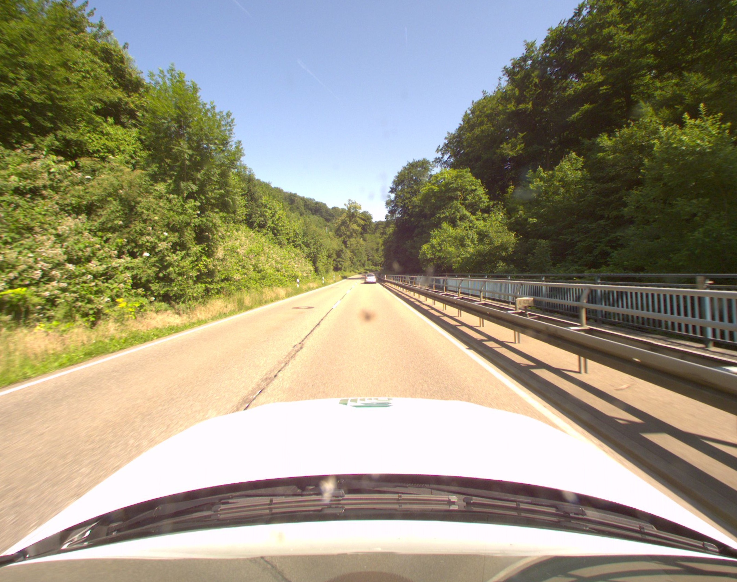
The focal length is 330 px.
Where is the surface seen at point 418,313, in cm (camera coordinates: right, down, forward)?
(186, 82, 1256)

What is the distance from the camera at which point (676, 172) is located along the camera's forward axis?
1233 cm

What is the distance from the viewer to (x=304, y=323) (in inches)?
416

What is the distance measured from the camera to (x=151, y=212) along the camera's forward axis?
10.4m

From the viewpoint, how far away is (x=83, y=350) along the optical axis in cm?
657

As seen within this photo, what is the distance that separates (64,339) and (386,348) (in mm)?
6414

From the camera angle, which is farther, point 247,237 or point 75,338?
point 247,237

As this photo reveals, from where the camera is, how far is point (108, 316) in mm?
8935

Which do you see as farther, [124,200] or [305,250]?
[305,250]

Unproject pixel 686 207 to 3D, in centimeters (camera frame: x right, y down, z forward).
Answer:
(984, -258, 1039)

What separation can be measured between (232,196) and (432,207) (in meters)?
42.7

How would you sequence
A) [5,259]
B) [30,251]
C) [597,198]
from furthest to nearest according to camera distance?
[597,198]
[30,251]
[5,259]

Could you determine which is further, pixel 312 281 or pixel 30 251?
pixel 312 281

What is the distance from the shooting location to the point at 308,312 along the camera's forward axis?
1368 centimetres

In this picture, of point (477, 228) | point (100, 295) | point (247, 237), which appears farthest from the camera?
point (477, 228)

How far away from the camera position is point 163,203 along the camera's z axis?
1056 centimetres

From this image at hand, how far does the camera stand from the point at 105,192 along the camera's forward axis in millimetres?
10090

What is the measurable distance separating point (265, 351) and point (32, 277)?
17.6 ft

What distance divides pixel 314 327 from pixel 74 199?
26.9ft

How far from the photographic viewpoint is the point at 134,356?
6.50 metres

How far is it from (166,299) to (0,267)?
15.1 feet

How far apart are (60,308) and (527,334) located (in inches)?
386

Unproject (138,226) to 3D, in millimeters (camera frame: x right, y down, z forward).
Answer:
(-7396, -2053, 10333)
